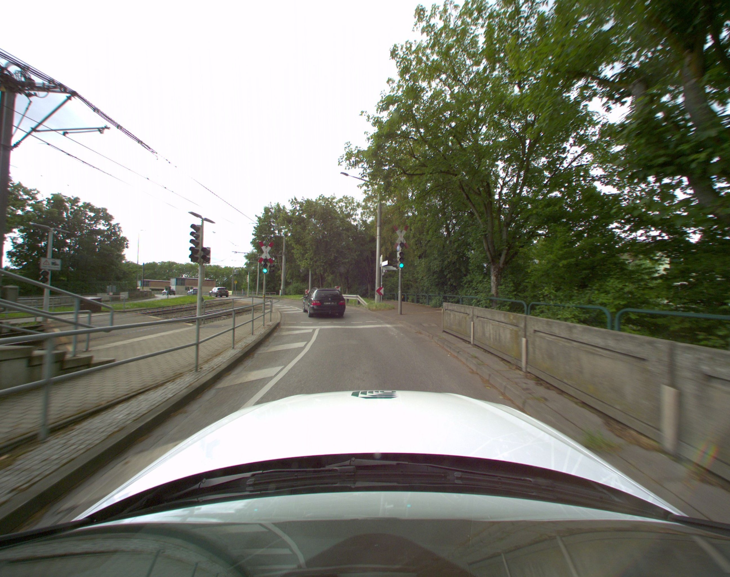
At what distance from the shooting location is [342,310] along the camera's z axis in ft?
42.6

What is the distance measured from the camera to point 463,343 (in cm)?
650

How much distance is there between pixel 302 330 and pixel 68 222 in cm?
3022

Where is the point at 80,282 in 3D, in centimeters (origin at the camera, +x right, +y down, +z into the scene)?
(-2917, -46, 2757)

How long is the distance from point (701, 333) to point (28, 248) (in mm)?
41384

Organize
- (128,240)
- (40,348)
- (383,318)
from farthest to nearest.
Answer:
(128,240) → (383,318) → (40,348)

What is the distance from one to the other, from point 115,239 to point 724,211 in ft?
137

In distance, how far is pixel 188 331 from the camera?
8.76 meters

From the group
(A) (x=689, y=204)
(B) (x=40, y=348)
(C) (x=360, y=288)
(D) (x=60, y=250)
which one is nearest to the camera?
(B) (x=40, y=348)

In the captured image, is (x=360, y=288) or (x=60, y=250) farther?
(x=360, y=288)

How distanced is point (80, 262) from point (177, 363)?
32.8 metres

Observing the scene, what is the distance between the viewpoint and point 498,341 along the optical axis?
199 inches

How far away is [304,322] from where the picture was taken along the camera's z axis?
11.6 metres

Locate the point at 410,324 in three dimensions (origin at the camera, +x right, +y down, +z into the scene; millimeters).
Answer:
(1528, 1386, 10271)

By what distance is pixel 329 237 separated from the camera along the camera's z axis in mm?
27928

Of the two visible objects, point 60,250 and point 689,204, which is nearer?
point 689,204

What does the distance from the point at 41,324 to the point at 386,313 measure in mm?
14798

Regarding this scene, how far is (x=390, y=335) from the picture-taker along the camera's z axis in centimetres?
869

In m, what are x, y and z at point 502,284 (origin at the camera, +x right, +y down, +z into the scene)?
(6.23, -0.09, 12.86)

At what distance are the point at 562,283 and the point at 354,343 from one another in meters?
6.69

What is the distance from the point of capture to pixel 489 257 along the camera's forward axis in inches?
451

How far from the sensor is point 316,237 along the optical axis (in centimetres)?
2729

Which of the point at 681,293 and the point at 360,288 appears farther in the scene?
the point at 360,288
